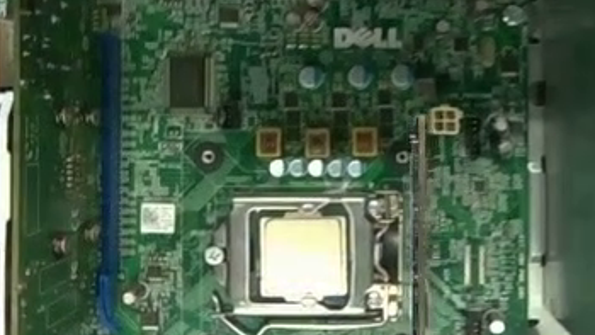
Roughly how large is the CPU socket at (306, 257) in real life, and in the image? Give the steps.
Real size ~ 6.4 cm
Opposite edges: (228, 257), (396, 257)
Apparent size = 396 - 228 = 168 px
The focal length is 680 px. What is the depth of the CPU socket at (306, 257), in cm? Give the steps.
Depth = focal length * real size / apparent size = 680 * 6.4 / 168 = 25.9 cm
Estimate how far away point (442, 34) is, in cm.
26.5
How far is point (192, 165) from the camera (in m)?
0.262
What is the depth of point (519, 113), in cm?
26.7
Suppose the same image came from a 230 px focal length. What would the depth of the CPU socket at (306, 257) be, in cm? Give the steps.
Depth = focal length * real size / apparent size = 230 * 6.4 / 168 = 8.8 cm
